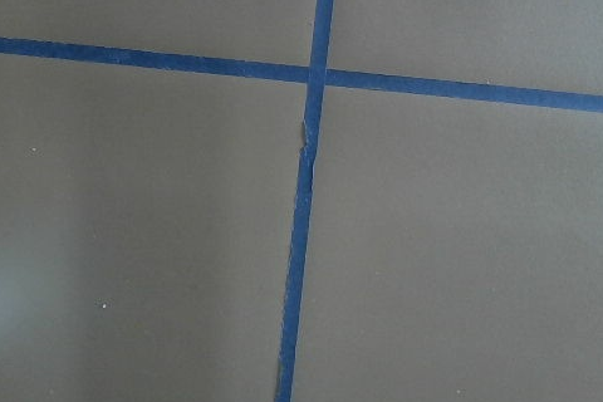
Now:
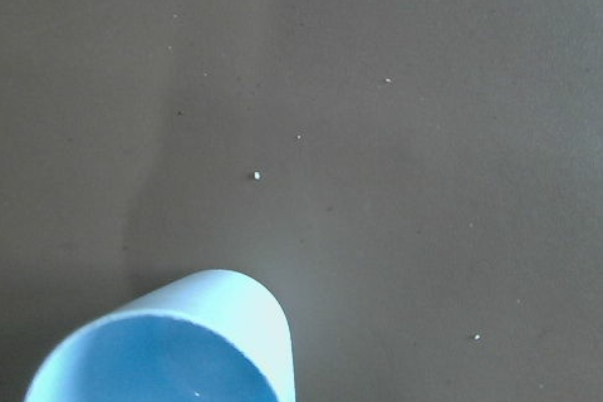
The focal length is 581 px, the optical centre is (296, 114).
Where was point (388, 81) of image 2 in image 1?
[34, 149]
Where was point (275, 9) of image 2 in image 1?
out of view
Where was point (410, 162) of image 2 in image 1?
[53, 200]
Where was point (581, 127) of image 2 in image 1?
[157, 169]
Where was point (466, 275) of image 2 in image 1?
[96, 268]
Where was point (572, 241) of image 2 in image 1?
[158, 241]
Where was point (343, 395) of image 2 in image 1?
[27, 351]
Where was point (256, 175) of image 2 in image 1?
out of view
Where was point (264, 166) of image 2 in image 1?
out of view
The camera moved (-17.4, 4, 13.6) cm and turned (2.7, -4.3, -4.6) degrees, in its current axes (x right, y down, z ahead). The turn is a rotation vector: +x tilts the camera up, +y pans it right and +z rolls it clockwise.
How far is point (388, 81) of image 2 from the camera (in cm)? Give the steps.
In image 1: (34, 149)
Lens distortion: small
Without the rotation = (34, 149) rotated by (-2.7, 4.3, 4.6) degrees = (81, 156)
Shift in x = 81 - 388 = -307 px
Pixels from centre = 81 - 296 = -215 px
Depth = (focal length * move right - pixels from centre * move ahead) / shift = (581 * (-17.4) - (-215) * 13.6) / (-307) = (-10109.4 - (-2924)) / (-307) = -7185.4 / (-307) = 23.4 cm
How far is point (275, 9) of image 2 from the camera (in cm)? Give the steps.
In image 1: out of view, so can't triangulate
Depth by eye ~ 23.8 cm
